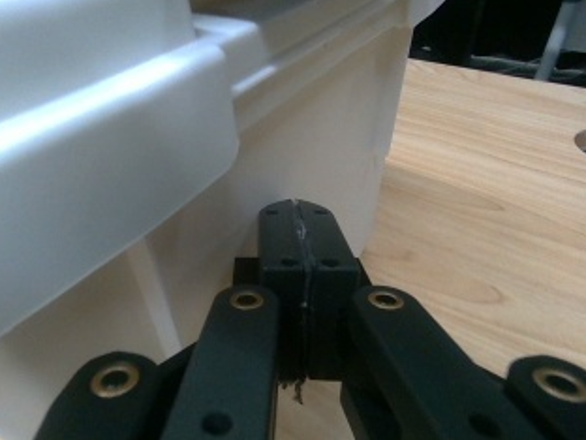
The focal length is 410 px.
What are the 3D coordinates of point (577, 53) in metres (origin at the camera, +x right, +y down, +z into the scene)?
(0.906, -0.534, 1.399)

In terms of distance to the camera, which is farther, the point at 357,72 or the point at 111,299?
the point at 357,72

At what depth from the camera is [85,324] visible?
0.225ft

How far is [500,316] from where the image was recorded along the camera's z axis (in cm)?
18.2

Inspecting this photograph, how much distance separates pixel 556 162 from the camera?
0.268 meters

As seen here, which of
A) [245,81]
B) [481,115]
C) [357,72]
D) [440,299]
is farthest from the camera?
[481,115]

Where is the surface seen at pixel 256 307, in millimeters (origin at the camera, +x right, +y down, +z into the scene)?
(-6, 15, 70)

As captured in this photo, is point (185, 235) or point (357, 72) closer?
point (185, 235)

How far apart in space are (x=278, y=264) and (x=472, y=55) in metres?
1.656

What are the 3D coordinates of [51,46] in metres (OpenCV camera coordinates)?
(-0.029, -0.021, 0.046)

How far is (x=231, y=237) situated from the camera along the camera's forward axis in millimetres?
95

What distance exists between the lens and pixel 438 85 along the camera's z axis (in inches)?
14.13

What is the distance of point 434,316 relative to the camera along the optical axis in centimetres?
18.1

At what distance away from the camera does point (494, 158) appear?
27.3 cm

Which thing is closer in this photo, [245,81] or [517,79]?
[245,81]

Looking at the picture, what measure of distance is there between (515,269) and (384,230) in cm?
6.2

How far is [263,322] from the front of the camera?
6.6 cm

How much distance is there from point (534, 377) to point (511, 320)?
5.37 inches

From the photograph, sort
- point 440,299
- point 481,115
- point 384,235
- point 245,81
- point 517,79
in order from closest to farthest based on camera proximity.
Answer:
point 245,81 < point 440,299 < point 384,235 < point 481,115 < point 517,79

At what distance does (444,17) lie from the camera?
4.903 feet

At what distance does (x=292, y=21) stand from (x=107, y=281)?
0.062 m

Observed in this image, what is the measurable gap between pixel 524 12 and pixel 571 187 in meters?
1.409

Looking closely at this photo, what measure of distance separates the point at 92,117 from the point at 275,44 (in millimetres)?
44
